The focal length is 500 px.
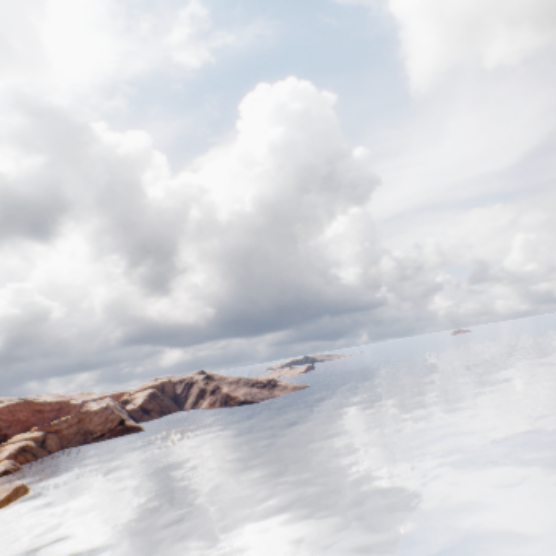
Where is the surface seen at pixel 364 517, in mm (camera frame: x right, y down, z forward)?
(6511, 17886, 35603)

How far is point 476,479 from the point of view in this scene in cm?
3875

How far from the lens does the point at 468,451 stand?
4733 centimetres

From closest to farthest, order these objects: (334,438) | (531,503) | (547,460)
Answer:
1. (531,503)
2. (547,460)
3. (334,438)

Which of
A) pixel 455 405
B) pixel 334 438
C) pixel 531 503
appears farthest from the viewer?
pixel 455 405

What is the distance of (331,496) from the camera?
41863mm

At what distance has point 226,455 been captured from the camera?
6858 cm

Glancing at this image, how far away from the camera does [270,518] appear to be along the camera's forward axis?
129 feet

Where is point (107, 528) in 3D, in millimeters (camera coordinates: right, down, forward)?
(-15179, 23074, 45719)

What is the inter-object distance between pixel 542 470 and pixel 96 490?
168ft

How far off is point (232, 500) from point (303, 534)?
13914mm

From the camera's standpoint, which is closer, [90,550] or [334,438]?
[90,550]

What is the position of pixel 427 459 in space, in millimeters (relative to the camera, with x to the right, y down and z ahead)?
(14872, 18131, 47352)

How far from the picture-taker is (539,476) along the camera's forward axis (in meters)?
36.6

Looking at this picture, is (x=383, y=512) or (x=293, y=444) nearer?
(x=383, y=512)

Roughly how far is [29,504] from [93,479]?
9284mm

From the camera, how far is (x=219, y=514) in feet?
142

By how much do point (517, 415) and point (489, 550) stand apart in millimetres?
36548

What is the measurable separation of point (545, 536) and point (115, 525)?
3664 centimetres

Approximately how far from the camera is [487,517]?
31142 millimetres

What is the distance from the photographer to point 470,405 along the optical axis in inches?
2789

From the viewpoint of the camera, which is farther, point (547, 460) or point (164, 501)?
point (164, 501)

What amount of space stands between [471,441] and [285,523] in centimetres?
2379
